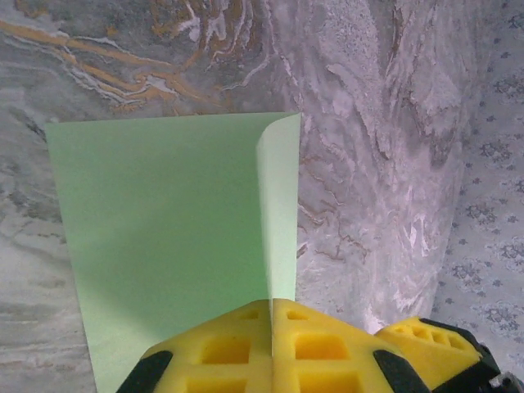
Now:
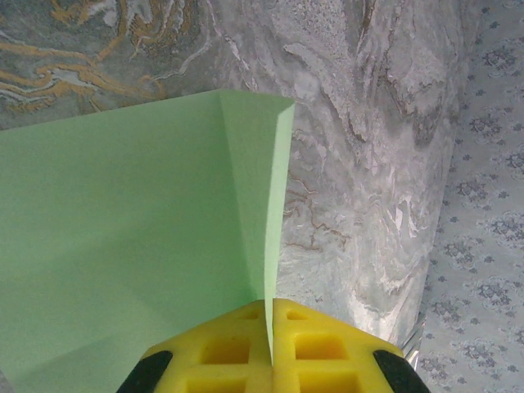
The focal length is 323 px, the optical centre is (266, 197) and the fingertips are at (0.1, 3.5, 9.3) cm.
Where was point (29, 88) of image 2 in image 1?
[127, 92]
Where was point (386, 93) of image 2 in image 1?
[408, 114]
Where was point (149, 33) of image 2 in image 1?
[222, 48]
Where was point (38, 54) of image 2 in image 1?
[138, 62]
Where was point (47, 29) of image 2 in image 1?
[147, 42]
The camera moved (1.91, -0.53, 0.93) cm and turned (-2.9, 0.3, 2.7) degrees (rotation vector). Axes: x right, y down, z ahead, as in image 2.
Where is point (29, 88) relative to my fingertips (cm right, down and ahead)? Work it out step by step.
Same point in image 1: (127, 92)
Lens distortion: small
Corrected for the turn = (127, 92) rotated by (2.9, -0.3, -2.7) degrees = (117, 80)
Shift in x = 117 − 29 = 88 px
Pixels from centre = 117 − 266 = -149 px
Depth = (focal length × move right − pixels from centre × move ahead) ÷ shift = (323 × 1.91 − (-149) × 0.93) ÷ 88 = (616.93 − (-138.57)) ÷ 88 = 755.5 ÷ 88 = 8.6 cm
Right of the camera = (x − centre x) × depth ÷ focal length = (29 − 266) × 8.6 ÷ 323 = -6.3 cm
Down from the camera = (y − centre y) × depth ÷ focal length = (88 − 197) × 8.6 ÷ 323 = -2.9 cm
From the fingertips = (right, down, depth) − fingertips = (-6.3, -2.9, 8.6) − (0.1, 3.5, 9.3) = (-6.4, -6.4, -0.7) cm
Between the fingers? no
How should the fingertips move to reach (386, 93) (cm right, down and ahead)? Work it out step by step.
Same point in image 1: (408, 114)
Lens distortion: small
Corrected for the turn = (408, 114) rotated by (2.9, -0.3, -2.7) degrees = (404, 90)
Shift in x = 404 − 386 = 18 px
Pixels from centre = 404 − 266 = 138 px
Depth = (focal length × move right − pixels from centre × move ahead) ÷ shift = (323 × 1.91 − 138 × 0.93) ÷ 18 = (616.93 − 128.34) ÷ 18 = 488.59 ÷ 18 = 27.1 cm
Right of the camera ≈ 10.3 cm
Down from the camera ≈ -8.8 cm
From the fingertips = (right, down, depth) − fingertips = (10.3, -8.8, 27.1) − (0.1, 3.5, 9.3) = (10.2, -12.3, 17.8) cm
Between the fingers? no
